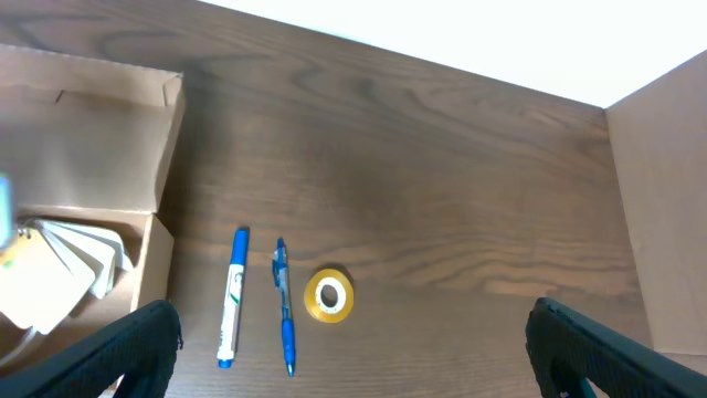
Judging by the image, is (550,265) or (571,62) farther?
(571,62)

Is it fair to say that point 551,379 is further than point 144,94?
No

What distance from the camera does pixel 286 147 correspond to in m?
0.46

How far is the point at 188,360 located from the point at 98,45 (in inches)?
15.08

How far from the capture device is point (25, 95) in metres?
0.32

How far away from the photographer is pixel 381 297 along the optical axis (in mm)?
427

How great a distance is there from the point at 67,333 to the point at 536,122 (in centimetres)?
67.5

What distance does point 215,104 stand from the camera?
0.45 meters

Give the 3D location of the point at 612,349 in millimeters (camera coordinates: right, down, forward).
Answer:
(49, 28, 66)

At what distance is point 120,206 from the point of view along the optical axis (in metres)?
0.29

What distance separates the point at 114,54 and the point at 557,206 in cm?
64.3

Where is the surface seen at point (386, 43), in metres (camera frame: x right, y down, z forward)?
(0.055, -0.234, 0.546)

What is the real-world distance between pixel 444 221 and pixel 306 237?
18.8 cm

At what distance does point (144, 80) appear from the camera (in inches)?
13.62

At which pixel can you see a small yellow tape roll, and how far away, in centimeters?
[329, 296], 40.8 centimeters

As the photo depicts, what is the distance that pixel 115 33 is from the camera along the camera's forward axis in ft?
1.45

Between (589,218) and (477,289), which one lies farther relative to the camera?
(589,218)

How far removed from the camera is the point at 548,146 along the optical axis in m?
0.58

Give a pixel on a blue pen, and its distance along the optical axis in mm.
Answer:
(283,306), 391 mm
